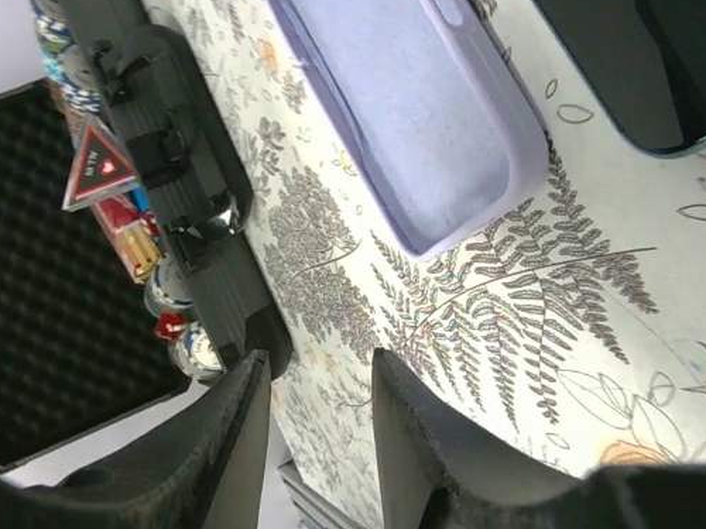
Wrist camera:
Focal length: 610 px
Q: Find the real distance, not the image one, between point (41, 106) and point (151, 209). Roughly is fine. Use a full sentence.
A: A string stretched from point (41, 106) to point (151, 209) would measure 29 cm.
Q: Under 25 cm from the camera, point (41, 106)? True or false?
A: False
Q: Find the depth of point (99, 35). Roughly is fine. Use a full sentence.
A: Point (99, 35) has a depth from the camera of 39 cm.
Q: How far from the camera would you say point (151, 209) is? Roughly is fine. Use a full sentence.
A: The distance between the lens and point (151, 209) is 39 cm.
